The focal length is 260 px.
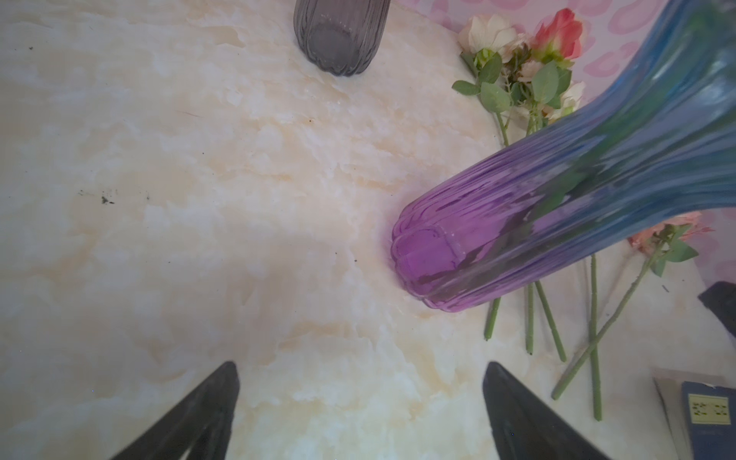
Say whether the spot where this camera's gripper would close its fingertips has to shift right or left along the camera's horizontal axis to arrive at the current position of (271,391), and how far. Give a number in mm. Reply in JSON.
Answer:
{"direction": "left", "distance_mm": 60}

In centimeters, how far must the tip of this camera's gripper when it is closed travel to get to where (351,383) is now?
12.4

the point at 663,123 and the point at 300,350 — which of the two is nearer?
the point at 663,123

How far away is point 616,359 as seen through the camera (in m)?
0.316

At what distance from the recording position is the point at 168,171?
0.684 feet

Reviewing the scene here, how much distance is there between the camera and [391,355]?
0.723 feet

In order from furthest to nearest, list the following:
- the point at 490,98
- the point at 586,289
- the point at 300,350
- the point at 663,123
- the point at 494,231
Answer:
1. the point at 490,98
2. the point at 586,289
3. the point at 300,350
4. the point at 494,231
5. the point at 663,123

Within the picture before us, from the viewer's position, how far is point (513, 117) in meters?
0.431

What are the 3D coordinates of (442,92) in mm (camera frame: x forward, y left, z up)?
(385, -127, 192)

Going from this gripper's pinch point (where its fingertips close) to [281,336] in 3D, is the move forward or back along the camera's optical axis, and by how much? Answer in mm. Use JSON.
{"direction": "forward", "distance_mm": 102}

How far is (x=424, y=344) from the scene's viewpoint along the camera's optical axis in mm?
234

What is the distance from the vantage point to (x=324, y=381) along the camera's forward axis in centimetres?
19.6

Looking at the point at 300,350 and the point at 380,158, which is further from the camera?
the point at 380,158

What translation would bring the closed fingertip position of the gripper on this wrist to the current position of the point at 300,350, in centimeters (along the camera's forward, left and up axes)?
(10.3, 4.3, -3.5)

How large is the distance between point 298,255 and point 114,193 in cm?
14.0

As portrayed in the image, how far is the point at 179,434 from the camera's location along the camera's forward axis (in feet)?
0.212

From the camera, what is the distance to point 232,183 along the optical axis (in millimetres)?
224

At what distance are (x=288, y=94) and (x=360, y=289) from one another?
0.209m

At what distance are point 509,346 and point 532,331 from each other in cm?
3.7

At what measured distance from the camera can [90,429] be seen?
145mm

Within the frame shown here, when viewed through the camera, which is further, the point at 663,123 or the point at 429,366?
the point at 429,366

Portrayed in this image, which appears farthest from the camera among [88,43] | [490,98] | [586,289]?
[490,98]

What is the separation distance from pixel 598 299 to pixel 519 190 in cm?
32.2

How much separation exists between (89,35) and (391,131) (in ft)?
0.967

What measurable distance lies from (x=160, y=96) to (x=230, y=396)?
0.252 meters

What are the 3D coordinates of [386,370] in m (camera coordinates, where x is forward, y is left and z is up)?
(0.214, -0.024, -0.109)

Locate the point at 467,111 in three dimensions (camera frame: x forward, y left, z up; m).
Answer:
(0.393, -0.167, 0.169)
